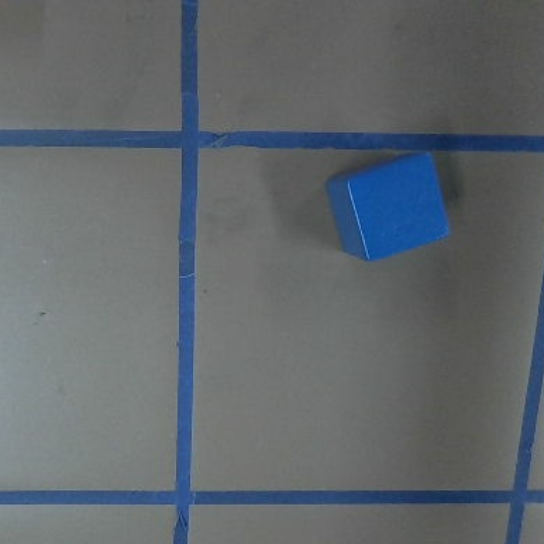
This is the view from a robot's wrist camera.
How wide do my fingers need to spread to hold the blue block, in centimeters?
6.1 cm
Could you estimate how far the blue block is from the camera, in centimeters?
36.5 cm
